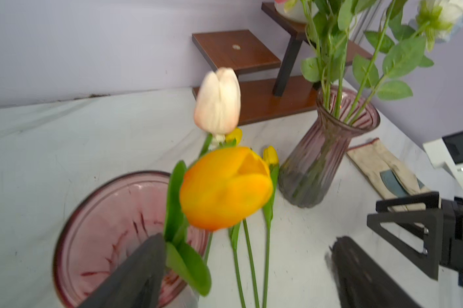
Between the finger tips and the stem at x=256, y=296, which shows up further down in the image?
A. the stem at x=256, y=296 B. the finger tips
A
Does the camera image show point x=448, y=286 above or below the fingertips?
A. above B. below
B
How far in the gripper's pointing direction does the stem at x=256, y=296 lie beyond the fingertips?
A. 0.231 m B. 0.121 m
B
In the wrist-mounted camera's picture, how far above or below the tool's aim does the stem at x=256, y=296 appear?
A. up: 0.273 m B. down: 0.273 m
B
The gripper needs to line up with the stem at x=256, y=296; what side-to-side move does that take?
right: 0.006 m
